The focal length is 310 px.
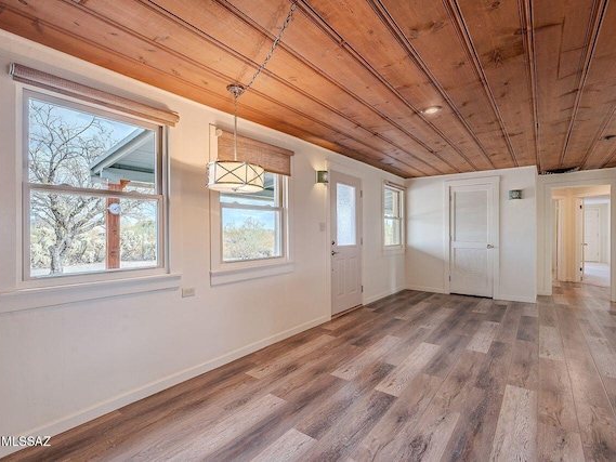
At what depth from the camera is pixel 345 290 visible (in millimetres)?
4488

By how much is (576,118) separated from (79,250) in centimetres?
426

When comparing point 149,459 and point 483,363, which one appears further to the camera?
point 483,363

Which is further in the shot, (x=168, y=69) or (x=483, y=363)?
(x=483, y=363)

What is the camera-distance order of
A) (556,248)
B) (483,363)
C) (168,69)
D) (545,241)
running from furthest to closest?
(556,248)
(545,241)
(483,363)
(168,69)

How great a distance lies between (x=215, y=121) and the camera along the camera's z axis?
271cm

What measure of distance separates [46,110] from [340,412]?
2648 mm

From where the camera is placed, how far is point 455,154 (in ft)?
13.9

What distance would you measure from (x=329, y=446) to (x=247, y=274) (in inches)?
63.7

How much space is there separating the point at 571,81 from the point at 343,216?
2.80 metres

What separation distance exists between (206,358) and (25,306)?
134cm

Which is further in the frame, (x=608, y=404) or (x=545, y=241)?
(x=545, y=241)

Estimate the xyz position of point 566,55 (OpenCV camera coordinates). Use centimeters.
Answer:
(154, -104, 187)

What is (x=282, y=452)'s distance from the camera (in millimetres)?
1702

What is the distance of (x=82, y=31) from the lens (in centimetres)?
162

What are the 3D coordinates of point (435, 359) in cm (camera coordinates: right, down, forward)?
(118, 119, 289)

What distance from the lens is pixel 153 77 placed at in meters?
2.13

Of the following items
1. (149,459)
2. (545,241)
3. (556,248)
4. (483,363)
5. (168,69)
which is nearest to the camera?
(149,459)

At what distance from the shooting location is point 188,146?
8.20ft

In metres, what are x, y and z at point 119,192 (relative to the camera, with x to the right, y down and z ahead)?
(-1.31, -0.27, 2.14)

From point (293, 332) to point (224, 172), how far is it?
2.19 meters

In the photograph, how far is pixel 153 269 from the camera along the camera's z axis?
2309 millimetres

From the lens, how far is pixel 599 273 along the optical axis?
27.8 ft
